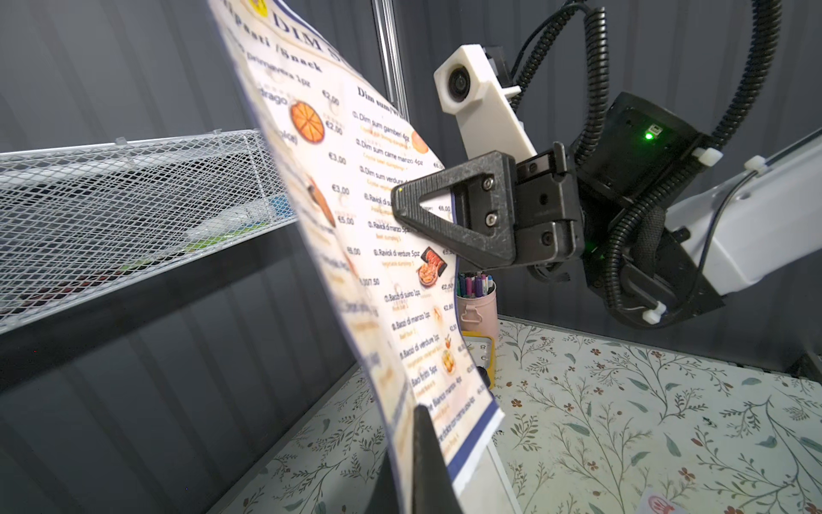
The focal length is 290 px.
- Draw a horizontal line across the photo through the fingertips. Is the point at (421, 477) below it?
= yes
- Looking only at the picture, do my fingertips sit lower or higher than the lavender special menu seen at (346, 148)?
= lower
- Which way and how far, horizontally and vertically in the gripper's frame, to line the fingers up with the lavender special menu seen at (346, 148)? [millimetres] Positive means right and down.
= -29, -70
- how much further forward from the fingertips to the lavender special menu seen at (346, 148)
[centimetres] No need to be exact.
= 7
